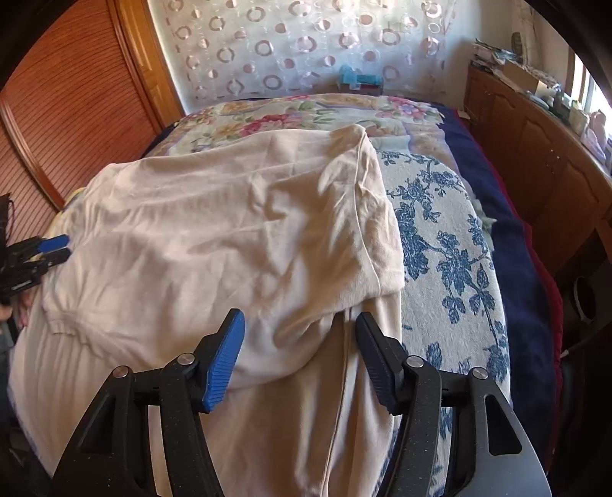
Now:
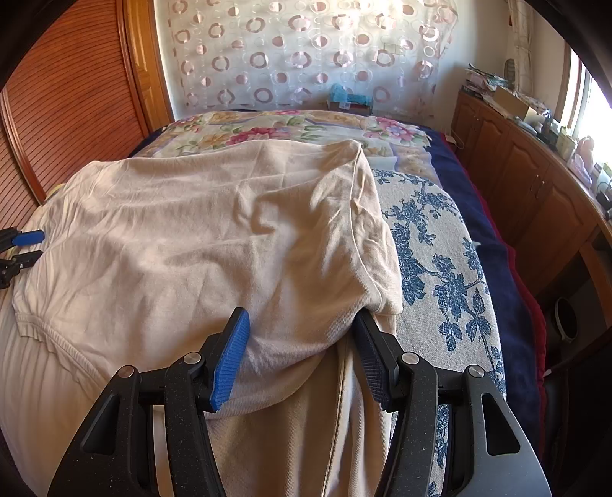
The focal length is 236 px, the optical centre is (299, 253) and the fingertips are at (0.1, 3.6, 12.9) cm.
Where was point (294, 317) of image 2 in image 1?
[305, 292]
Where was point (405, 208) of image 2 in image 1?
[411, 188]
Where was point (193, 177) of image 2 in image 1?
[209, 171]
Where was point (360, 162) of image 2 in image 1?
[364, 146]
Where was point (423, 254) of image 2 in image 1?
[427, 231]
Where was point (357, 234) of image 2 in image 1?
[360, 215]
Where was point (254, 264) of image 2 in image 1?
[268, 247]
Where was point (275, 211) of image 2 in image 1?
[286, 198]
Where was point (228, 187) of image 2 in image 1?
[242, 178]
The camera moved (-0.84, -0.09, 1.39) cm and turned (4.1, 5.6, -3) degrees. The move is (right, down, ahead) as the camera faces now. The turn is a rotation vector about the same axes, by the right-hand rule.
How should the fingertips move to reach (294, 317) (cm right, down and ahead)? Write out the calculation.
Same point in image 1: (305, 292)
Lens distortion: small
With the camera's turn undone = (305, 292) rotated by (-4.1, -5.6, 3) degrees = (279, 309)
Disparity in x = 279 - 294 = -15 px
Pixels from centre = 279 - 299 = -20 px
Depth = (focal length * move right - pixels from centre * move ahead) / disparity = (236 * (-0.84) - (-20) * 1.39) / (-15) = (-198.24 - (-27.8)) / (-15) = -170.44 / (-15) = 11.4 cm
Right of the camera = (x - centre x) * depth / focal length = (294 - 299) * 11.4 / 236 = -0.2 cm
Down from the camera = (y - centre y) * depth / focal length = (317 - 253) * 11.4 / 236 = 3.1 cm
From the fingertips = (right, down, depth) - fingertips = (-0.2, 3.1, 11.4) - (0.1, 3.6, 12.9) = (-0.3, -0.5, -1.5) cm
Between the fingers? yes
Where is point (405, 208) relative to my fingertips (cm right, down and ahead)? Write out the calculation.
Same point in image 1: (411, 188)
Lens distortion: too large to triangulate
Depth by eye ~ 18.4 cm
Right of the camera ~ 9.0 cm
Down from the camera ~ -3.8 cm
From the fingertips = (right, down, depth) - fingertips = (9.0, -3.8, 18.4) - (0.1, 3.6, 12.9) = (8.9, -7.4, 5.5) cm
Between the fingers? no
